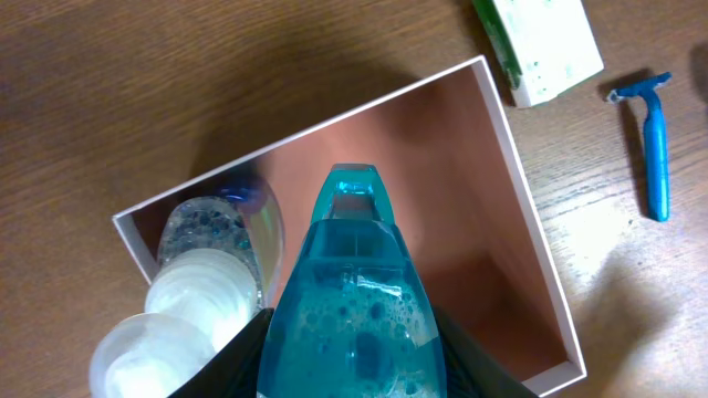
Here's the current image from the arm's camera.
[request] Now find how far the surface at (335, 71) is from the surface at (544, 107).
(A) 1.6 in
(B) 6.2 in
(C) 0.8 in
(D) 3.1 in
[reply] (B) 6.2 in
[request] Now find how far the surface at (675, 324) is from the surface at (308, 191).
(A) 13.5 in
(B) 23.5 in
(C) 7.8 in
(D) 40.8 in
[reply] (A) 13.5 in
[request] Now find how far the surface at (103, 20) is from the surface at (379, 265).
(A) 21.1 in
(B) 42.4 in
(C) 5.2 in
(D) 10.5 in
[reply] (D) 10.5 in
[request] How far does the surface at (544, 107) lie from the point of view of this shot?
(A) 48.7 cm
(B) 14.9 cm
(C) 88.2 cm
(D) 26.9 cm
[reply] (D) 26.9 cm
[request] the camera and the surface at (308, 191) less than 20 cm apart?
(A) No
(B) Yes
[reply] (A) No
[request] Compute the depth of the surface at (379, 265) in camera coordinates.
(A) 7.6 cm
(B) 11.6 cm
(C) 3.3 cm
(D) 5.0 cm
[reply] (A) 7.6 cm
